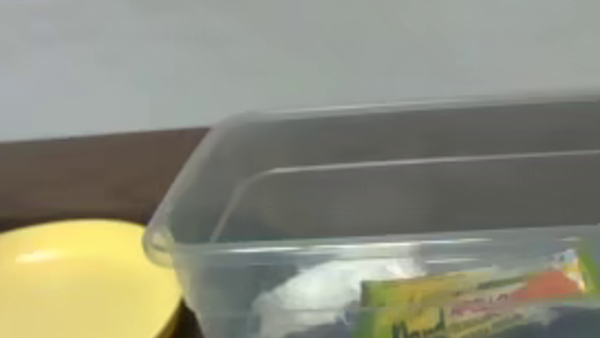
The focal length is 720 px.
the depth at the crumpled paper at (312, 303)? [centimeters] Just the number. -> 28.4
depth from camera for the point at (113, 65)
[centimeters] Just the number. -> 63.8
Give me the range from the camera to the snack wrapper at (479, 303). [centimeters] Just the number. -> 28.4
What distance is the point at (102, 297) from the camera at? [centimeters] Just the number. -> 43.2
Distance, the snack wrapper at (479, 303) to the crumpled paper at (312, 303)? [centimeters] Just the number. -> 6.8
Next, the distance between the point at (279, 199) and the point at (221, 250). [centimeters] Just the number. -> 11.7
